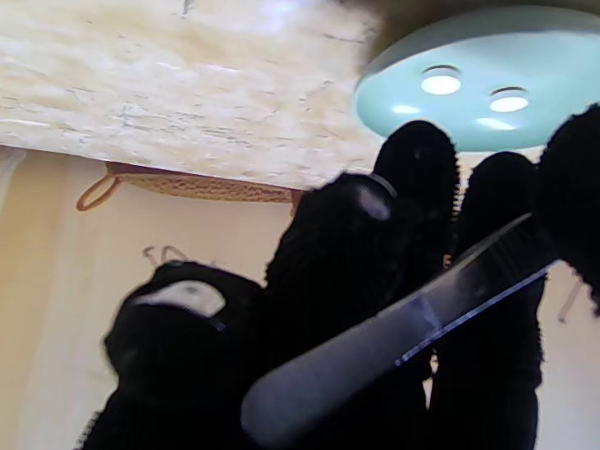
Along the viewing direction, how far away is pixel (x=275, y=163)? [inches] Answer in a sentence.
It's about 13.1 inches away.
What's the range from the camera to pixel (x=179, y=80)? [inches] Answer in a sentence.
It's roughly 8.1 inches from the lens.
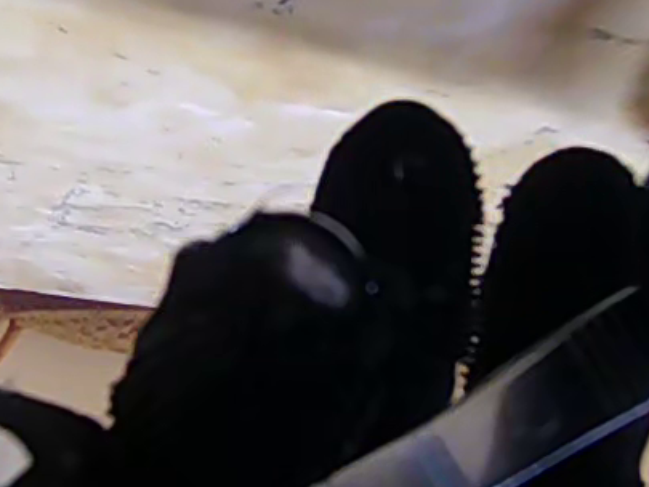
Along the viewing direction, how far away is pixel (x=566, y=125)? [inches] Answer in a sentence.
It's about 6.6 inches away.
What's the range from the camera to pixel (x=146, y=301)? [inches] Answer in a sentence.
It's roughly 13.4 inches from the lens.
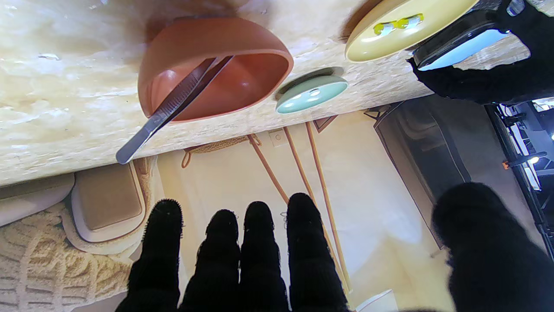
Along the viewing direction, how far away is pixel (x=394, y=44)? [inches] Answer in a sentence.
It's about 8.9 inches away.
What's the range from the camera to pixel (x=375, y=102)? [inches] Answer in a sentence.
It's roughly 27.0 inches from the lens.
